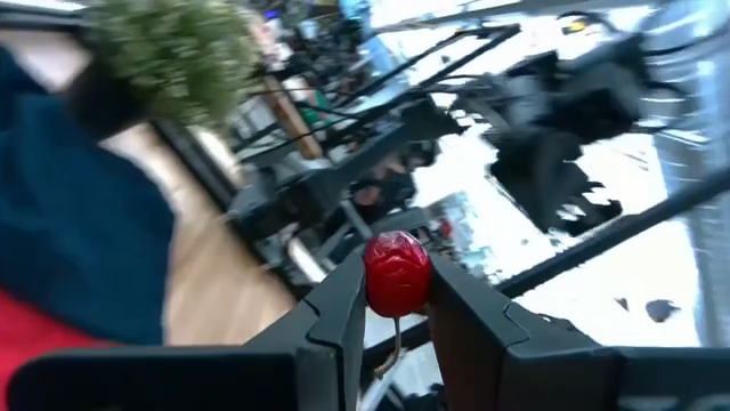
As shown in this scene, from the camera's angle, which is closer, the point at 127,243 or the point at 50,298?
the point at 50,298

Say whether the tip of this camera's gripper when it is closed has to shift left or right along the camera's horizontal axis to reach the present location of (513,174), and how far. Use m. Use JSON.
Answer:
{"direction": "right", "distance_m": 0.111}

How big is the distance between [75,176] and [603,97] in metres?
0.464

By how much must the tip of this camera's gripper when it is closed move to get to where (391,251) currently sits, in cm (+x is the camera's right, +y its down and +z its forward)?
(-0.3, -0.7, -0.9)

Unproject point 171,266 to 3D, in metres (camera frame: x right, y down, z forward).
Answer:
(-0.221, 0.065, 0.416)

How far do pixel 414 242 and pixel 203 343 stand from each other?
37.8 centimetres

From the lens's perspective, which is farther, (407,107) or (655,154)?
(655,154)

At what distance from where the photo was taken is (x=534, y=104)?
1.068ft

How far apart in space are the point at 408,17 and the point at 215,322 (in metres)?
2.975

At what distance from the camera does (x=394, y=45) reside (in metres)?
2.916

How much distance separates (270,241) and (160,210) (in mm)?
222

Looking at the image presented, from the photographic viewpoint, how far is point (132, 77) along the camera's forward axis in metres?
0.347

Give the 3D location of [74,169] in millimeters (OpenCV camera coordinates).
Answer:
(-272, -36, 340)

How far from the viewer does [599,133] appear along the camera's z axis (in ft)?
1.020

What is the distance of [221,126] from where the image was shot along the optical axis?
406mm

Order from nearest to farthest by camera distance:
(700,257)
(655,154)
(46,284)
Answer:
(46,284)
(655,154)
(700,257)

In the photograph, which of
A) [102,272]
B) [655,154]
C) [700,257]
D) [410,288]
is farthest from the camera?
[700,257]

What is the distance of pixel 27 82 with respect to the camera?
0.325 metres

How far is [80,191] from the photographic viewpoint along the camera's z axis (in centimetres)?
33.7

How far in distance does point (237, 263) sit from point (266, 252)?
0.269ft

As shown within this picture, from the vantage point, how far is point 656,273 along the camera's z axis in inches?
128.42

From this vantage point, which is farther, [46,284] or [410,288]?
[46,284]

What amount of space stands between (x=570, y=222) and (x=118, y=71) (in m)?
0.458

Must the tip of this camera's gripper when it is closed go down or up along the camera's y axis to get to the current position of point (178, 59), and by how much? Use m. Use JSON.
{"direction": "up", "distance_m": 0.158}

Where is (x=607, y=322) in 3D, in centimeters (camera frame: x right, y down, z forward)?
(225.8, 107.0, 344.5)

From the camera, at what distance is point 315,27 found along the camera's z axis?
2.562m

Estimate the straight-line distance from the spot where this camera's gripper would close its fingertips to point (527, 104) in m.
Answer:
0.276
